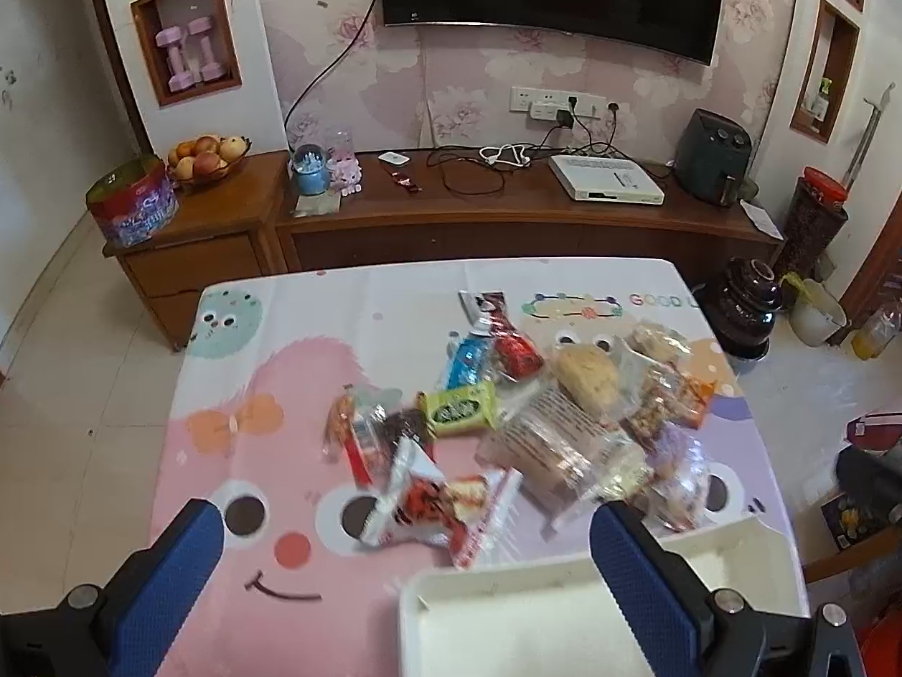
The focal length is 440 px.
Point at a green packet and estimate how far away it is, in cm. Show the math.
Location: (461, 409)
Opposite edges: (425, 416), (495, 402)
Apparent size = √((495 − 425)² + (416 − 402)²) = 71 px
Real size ≈ 6.5 cm
Depth = focal length × real size ÷ apparent size = 440 × 6.5 ÷ 71 = 40.3 cm
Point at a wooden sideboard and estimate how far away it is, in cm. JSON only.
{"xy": [238, 228], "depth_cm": 99.3}
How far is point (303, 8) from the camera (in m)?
0.916
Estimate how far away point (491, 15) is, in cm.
91.2
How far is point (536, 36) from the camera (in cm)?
99.4
